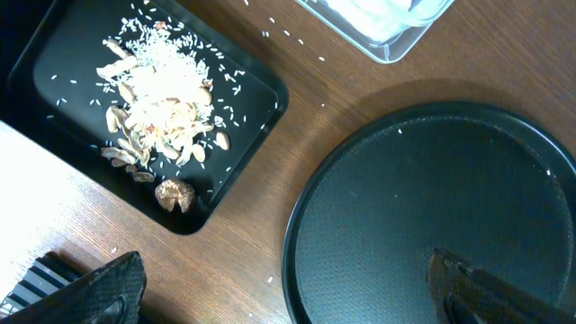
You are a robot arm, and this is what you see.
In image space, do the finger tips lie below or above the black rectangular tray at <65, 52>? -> Below.
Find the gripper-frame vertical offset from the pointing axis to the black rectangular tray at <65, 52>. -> 4.3 cm up.
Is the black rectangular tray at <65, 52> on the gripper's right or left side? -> Left.
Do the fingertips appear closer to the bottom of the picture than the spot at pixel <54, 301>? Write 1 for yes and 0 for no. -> 0.
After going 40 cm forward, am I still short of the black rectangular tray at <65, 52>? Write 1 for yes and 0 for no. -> 0
